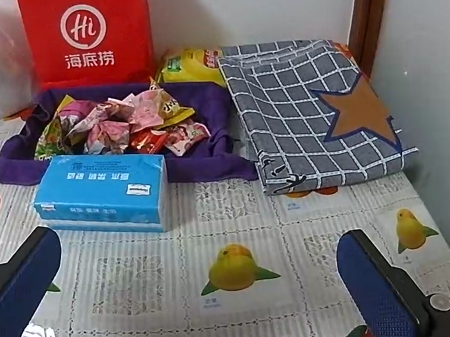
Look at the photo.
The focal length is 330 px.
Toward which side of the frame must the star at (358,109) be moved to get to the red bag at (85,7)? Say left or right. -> left
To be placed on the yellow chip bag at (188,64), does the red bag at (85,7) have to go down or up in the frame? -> down
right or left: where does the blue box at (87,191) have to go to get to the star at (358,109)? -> right
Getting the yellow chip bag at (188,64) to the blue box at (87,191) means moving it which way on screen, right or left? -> left
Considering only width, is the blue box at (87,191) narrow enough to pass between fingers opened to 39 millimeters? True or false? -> false
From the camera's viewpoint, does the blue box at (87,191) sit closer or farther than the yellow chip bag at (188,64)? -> closer
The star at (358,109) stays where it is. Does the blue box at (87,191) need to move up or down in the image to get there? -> up
